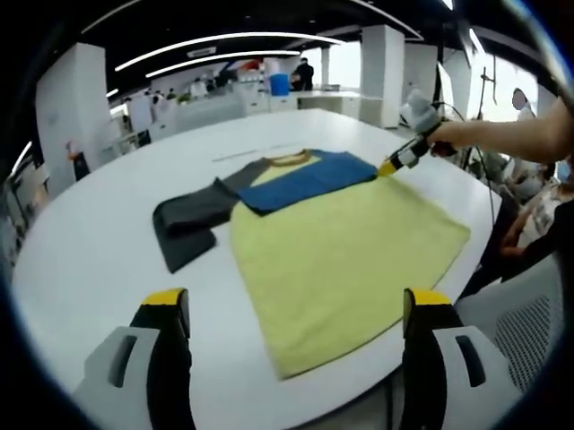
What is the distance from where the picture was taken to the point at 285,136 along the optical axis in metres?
0.628

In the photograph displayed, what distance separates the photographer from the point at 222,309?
0.615 feet

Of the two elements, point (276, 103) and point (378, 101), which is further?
point (378, 101)

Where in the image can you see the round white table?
(90,260)

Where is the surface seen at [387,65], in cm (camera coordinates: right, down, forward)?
(190.8, -301.5, 269.9)

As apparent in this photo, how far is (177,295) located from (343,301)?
0.166 metres

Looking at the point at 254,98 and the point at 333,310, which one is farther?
the point at 254,98

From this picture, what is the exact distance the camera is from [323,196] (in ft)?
1.135

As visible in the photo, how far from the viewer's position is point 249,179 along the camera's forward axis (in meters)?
0.394

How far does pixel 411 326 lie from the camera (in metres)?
0.067

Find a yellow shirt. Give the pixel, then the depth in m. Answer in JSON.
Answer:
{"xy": [342, 260], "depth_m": 0.236}

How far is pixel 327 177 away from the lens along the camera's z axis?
390mm

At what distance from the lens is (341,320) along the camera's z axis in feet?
0.560

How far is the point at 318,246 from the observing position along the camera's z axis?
10.09 inches

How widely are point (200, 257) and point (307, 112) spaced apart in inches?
40.08

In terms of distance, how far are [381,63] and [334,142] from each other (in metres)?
3.977

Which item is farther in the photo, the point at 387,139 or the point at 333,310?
the point at 387,139

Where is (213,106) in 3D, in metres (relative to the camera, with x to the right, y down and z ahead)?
(-0.527, -0.680, 1.003)

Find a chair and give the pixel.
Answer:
(528, 331)

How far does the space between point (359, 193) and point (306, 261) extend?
7.57 inches
